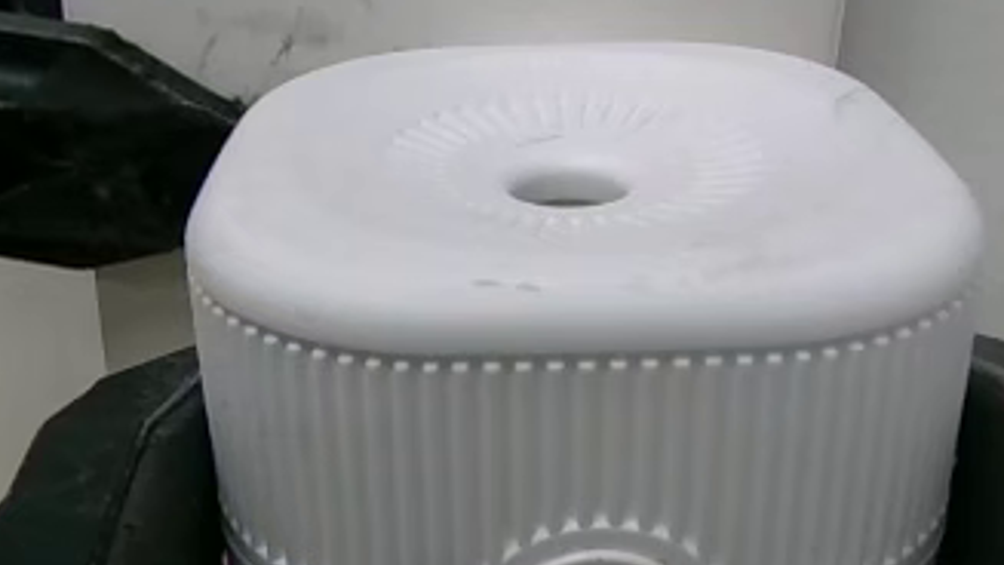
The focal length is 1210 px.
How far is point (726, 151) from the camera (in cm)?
8.9
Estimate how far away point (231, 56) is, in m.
0.123
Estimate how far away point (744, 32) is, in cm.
11.8
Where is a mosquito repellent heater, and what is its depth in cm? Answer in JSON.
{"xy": [587, 360], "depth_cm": 7.0}
